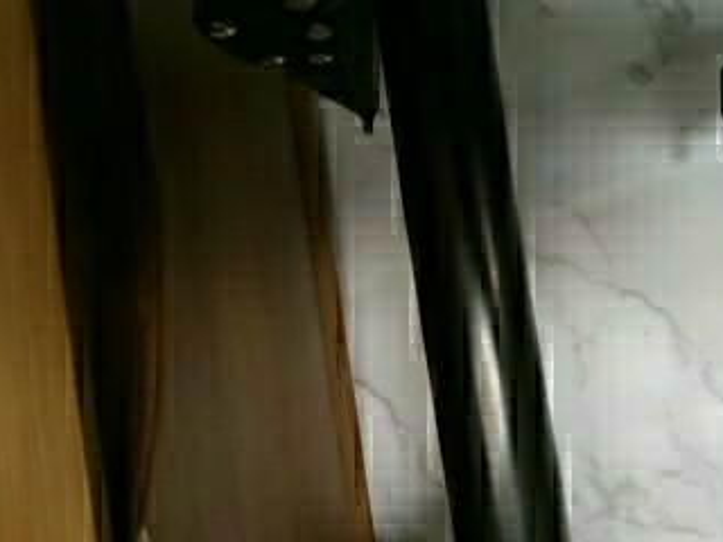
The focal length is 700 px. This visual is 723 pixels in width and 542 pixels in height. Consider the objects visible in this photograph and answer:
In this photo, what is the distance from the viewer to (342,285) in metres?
0.217

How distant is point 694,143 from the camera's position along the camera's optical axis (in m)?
0.189

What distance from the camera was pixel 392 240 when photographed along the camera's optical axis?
0.214m

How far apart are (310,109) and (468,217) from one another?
0.333ft

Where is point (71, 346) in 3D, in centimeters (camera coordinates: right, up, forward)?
(-3.8, -1.0, 9.6)

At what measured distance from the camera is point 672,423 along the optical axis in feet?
0.632

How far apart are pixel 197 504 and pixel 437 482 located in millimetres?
106

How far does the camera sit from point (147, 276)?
116mm

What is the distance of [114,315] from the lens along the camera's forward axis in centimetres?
10.5

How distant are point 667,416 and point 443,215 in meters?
0.112

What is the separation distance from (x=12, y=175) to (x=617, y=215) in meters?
0.155

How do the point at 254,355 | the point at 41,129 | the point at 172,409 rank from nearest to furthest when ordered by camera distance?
the point at 41,129
the point at 172,409
the point at 254,355

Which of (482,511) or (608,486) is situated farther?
(608,486)

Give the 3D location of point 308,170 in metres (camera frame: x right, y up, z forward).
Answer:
(-0.015, 0.029, 0.203)

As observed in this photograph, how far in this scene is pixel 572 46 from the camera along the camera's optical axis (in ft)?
0.649

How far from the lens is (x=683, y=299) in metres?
0.191

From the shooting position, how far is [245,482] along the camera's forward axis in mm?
140

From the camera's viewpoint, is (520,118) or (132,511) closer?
(132,511)

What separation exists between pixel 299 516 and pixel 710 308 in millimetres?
124

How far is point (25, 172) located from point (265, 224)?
7.5 cm

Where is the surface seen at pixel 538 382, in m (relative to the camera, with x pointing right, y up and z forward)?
(0.033, -0.021, 0.126)

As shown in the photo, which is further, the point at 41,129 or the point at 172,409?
the point at 172,409

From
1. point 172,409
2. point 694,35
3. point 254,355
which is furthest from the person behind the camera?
point 694,35
